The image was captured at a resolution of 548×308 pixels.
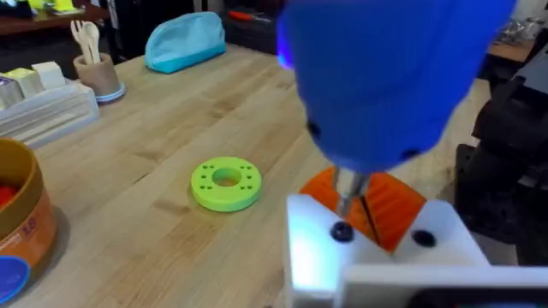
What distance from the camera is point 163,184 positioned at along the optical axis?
15.88 inches

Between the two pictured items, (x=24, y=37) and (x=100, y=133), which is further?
(x=24, y=37)

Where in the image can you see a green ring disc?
(227, 183)

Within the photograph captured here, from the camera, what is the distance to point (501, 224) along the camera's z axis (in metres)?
0.382

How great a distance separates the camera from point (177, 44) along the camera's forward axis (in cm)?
67.5

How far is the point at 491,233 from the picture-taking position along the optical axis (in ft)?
1.238

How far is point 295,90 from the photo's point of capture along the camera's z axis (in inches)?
26.01

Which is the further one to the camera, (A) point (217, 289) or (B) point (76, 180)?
(B) point (76, 180)

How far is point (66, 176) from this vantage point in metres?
0.400

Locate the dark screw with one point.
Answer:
(342,231)

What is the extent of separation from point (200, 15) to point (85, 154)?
1.437ft

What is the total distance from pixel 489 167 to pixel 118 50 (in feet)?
9.564

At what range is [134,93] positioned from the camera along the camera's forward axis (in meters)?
0.589

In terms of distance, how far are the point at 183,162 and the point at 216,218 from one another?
4.56 inches

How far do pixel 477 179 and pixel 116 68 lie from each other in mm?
697

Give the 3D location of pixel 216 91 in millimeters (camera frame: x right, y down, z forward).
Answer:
(-111, -131, 624)

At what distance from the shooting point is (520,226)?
1.257 ft

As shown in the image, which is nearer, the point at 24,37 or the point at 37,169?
the point at 37,169

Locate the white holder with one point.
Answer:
(377,257)

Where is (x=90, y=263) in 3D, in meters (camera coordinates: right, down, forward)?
(-0.179, 0.104, 0.307)
